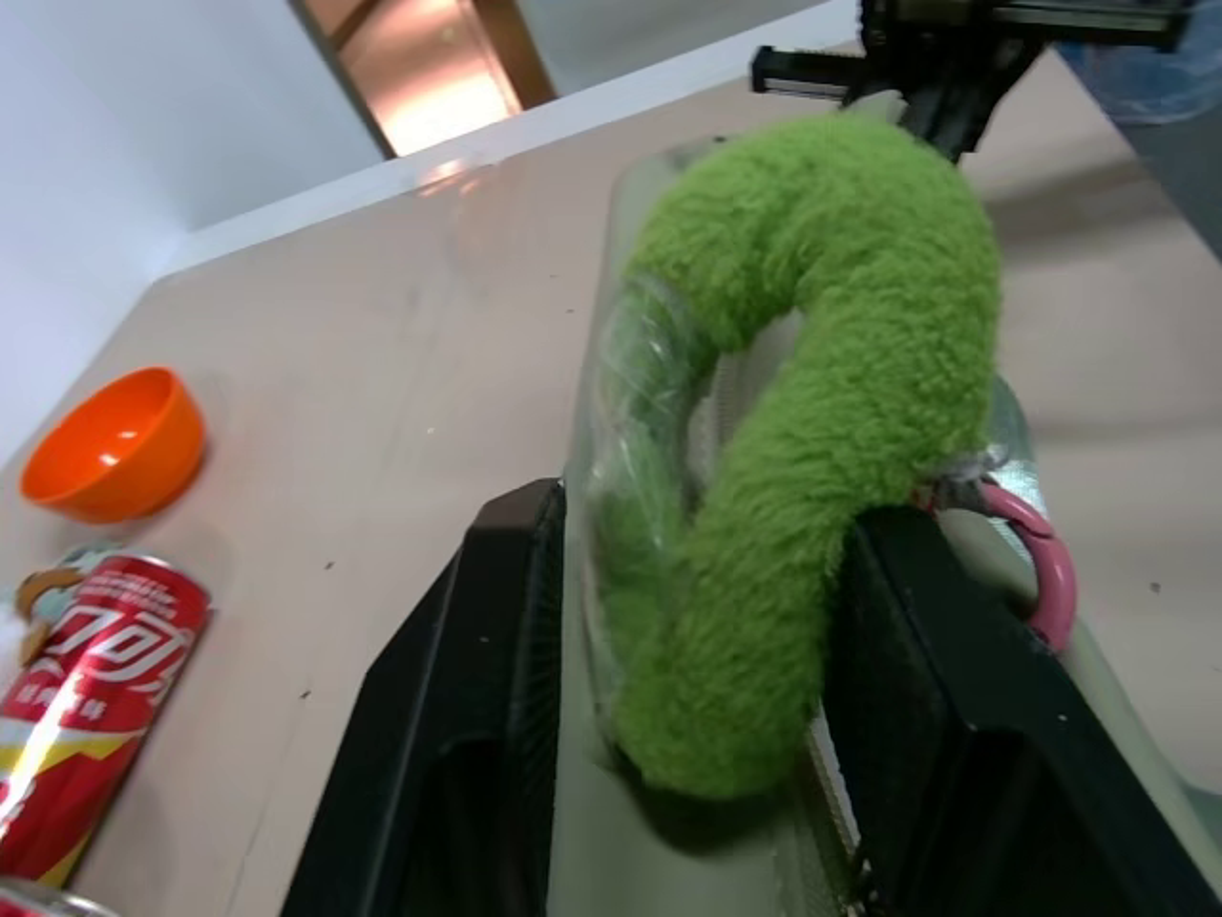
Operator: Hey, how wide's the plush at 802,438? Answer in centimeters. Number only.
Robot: 3.3
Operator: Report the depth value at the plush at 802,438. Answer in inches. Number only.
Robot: 2.9
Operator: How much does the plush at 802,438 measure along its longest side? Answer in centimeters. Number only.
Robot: 7.1
